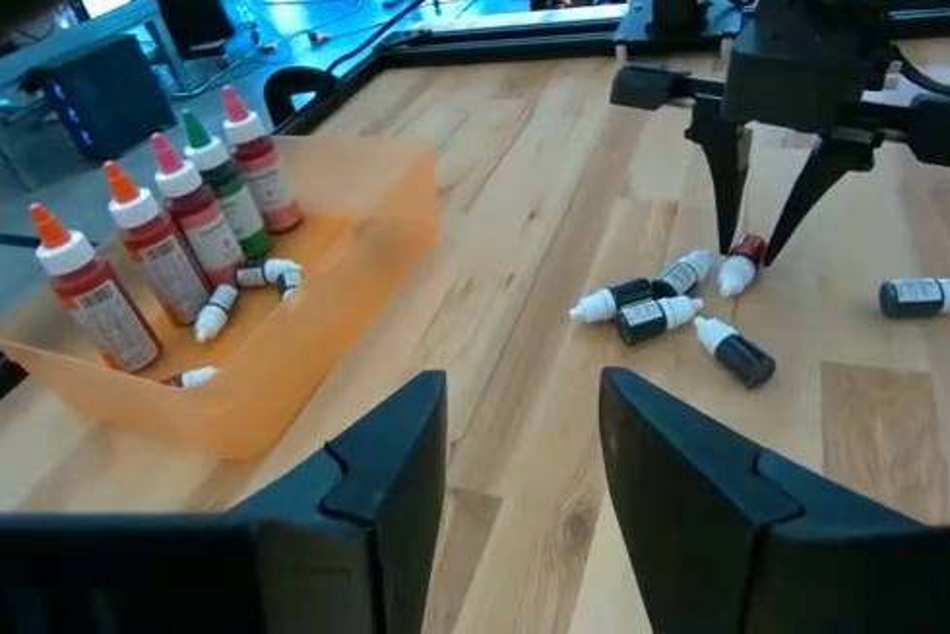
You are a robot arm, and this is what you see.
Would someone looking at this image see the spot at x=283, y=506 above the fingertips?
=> No.
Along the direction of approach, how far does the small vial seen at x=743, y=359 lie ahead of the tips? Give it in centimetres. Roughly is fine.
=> Approx. 18cm.
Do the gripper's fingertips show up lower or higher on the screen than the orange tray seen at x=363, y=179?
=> Lower.
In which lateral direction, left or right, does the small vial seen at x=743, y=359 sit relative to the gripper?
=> Right.
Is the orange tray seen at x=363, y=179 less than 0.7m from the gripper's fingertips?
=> Yes.
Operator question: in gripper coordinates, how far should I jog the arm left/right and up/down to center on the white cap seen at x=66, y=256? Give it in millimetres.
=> 245mm to the left and 49mm down.
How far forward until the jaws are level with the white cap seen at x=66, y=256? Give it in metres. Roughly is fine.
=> Approx. 0.25m.
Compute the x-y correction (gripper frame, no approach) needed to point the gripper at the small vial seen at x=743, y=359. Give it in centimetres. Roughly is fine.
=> 13cm to the right and 8cm down.
